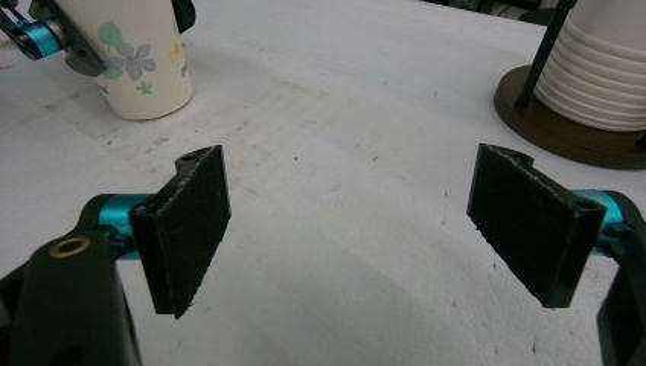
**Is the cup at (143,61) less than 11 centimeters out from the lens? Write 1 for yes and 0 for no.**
0

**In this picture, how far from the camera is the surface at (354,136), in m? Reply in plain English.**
The camera is separated from the surface at (354,136) by 0.201 meters.

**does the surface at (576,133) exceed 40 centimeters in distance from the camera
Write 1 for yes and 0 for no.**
0

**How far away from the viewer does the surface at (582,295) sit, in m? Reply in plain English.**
The surface at (582,295) sits 0.129 meters from the camera.

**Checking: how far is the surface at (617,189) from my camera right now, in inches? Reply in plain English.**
The depth of the surface at (617,189) is 6.6 inches.

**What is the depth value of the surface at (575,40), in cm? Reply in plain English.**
The surface at (575,40) has a depth from the camera of 17.8 centimeters.

